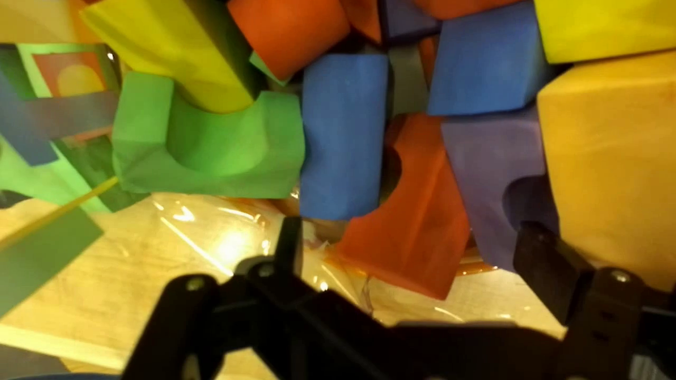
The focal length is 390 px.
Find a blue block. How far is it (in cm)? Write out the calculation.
Pixel: (343, 137)
Endpoints: (345, 220), (347, 53)
Size in pixels = sqrt((347 - 345)^2 + (220 - 53)^2) = 167 px
Real size ≈ 7.0 cm
Depth = focal length * real size / size in pixels = 390 * 7.0 / 167 = 16.3 cm
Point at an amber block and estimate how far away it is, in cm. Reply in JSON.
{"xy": [607, 169], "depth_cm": 11.6}
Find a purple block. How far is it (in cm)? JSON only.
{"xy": [490, 153], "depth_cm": 14.0}
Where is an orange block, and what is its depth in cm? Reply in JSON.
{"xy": [422, 226], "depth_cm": 15.9}
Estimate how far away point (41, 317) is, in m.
0.28
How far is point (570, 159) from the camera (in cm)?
12.2
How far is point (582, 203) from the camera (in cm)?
12.6
